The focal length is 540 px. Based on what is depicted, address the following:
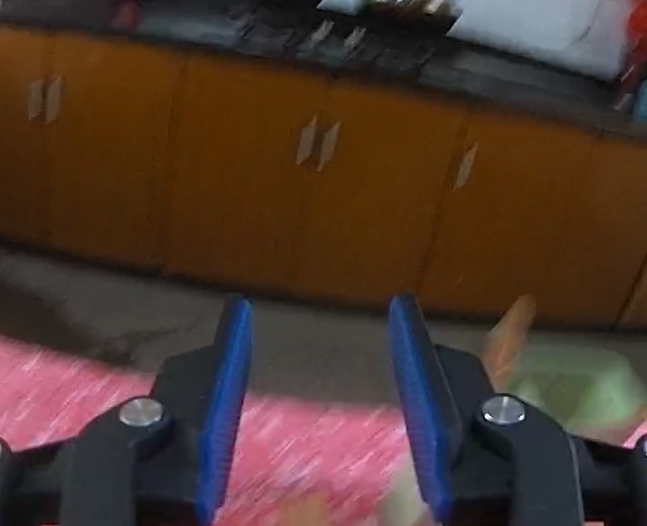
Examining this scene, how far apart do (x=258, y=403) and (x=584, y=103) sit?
5.033ft

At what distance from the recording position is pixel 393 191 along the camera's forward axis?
1449 millimetres

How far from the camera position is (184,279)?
5.260 ft

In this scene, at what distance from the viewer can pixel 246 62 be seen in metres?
1.260

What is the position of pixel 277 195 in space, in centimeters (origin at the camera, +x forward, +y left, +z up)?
(144.4, 12.3, 18.1)

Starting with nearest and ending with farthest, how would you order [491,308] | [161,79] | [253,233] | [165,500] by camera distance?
[165,500], [161,79], [253,233], [491,308]

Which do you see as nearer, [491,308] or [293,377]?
[293,377]

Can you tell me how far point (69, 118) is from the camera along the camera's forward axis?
1.307m

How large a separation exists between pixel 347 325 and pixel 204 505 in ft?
5.119

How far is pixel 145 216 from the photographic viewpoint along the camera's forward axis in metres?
1.464

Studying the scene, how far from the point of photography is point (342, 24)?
4.972ft

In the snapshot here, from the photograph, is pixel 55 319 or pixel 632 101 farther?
pixel 632 101

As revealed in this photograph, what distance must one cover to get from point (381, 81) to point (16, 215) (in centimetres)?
114.3

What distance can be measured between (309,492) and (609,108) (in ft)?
5.467

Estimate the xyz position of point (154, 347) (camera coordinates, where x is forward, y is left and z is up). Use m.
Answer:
(1.367, 0.440, -0.231)

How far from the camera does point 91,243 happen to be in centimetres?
150.9

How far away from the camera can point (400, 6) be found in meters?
1.372

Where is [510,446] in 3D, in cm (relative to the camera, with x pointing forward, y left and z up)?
(7.7, -2.9, -2.9)

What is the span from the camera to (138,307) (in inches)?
58.57

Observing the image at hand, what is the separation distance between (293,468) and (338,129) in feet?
3.571

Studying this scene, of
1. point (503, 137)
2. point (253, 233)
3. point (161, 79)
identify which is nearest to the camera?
point (161, 79)

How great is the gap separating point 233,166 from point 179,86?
0.256 metres

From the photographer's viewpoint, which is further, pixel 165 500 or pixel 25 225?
pixel 25 225
